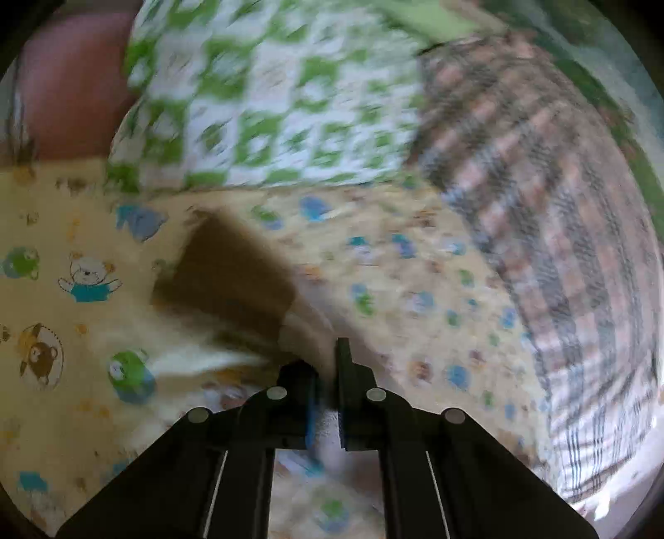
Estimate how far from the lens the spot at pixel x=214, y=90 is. 120 mm
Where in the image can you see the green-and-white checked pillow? x=265, y=103
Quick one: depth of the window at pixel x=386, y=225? not visible
